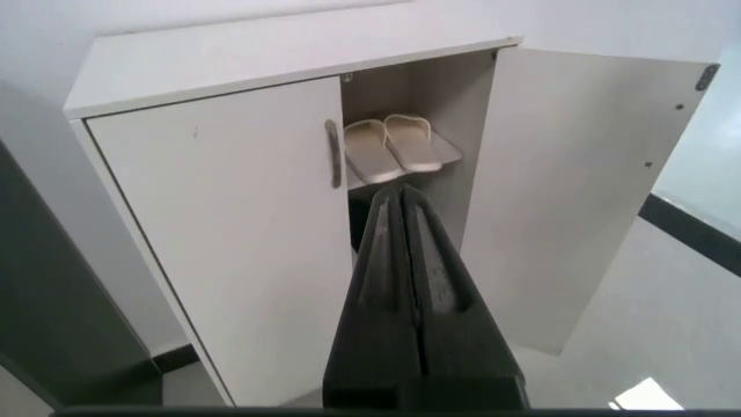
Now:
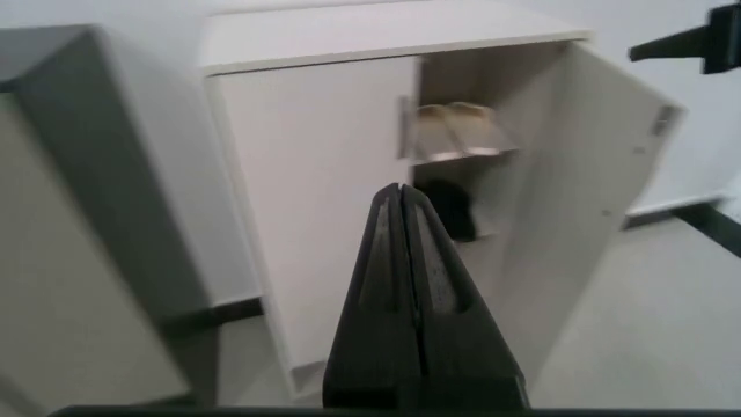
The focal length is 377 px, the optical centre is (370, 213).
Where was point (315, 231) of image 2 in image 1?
[246, 277]
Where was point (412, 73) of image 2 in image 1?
[335, 96]
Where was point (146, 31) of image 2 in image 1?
[7, 57]
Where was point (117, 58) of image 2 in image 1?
out of view
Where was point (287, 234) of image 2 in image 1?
[213, 285]
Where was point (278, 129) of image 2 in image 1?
[182, 172]
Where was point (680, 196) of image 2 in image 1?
hidden
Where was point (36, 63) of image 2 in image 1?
out of view
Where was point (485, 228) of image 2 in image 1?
hidden
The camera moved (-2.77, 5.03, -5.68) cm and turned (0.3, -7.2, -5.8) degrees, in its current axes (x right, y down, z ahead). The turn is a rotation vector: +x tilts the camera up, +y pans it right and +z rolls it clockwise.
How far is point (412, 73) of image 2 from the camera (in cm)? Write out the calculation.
In image 1: (335, 96)
Lens distortion: small
With the camera's turn undone = (335, 96) rotated by (-0.3, 7.2, 5.8) degrees = (394, 98)
Disparity in y = 98 - 73 = 25 px
Pixels from centre = 98 - 213 = -115 px
Depth = (focal length · move down - pixels from centre · move ahead) / disparity = (377 · 5.03 - (-115) · (-5.68)) / 25 = (1896.31 - 653.2) / 25 = 1243.11 / 25 = 49.7 cm
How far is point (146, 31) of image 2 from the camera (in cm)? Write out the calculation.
In image 1: (7, 57)
Lens distortion: small
With the camera's turn undone = (7, 57) rotated by (-0.3, 7.2, 5.8) degrees = (104, 45)
Disparity in x = 104 - 146 = -42 px
Pixels from centre = 104 - 370 = -266 px
Depth = (focal length · move right - pixels from centre · move ahead) / disparity = (377 · (-2.77) - (-266) · (-5.68)) / (-42) = (-1044.29 - 1510.88) / (-42) = -2555.17 / (-42) = 60.8 cm
